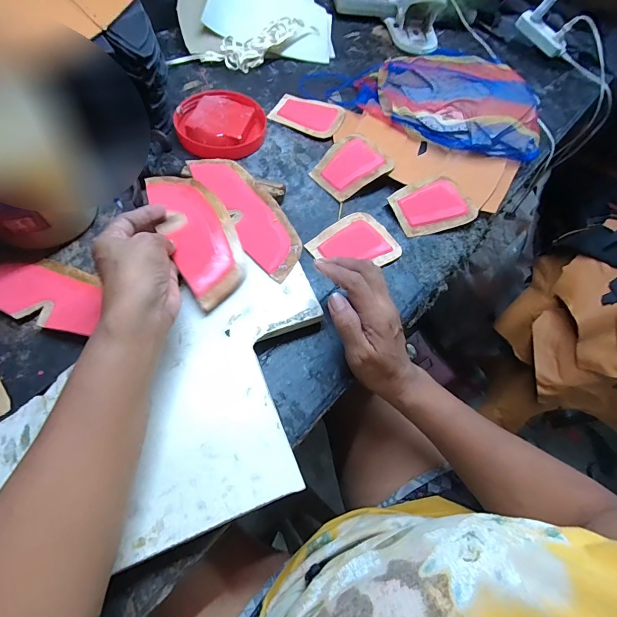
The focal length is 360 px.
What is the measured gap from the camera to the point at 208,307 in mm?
346

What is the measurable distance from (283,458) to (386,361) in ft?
0.388

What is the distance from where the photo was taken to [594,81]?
0.665m

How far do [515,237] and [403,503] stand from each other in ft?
3.053

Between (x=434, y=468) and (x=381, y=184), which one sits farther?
(x=381, y=184)

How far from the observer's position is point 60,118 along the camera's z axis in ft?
1.175

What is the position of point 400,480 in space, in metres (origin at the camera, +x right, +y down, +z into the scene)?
(0.100, 0.186, 0.394)

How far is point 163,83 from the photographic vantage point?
458 millimetres

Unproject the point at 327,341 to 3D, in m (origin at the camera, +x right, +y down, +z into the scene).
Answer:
(0.019, 0.034, 0.375)

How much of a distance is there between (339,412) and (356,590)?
23.3cm

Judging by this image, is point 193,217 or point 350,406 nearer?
point 193,217

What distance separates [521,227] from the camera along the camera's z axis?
104.4 cm

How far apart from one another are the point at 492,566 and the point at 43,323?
39.1 cm

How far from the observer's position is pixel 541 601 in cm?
15.7

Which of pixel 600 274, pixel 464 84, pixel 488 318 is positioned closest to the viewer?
pixel 464 84

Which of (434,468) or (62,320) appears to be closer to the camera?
(62,320)

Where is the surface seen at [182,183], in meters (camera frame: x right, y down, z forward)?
(-0.147, -0.147, 0.427)

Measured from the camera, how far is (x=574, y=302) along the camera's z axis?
29.12 inches

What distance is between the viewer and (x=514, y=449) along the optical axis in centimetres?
33.3

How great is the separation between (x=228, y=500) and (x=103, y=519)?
88 mm

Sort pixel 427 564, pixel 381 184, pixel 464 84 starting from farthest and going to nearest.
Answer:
pixel 464 84 → pixel 381 184 → pixel 427 564

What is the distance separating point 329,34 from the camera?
2.099 ft

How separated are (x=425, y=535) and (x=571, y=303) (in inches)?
28.48
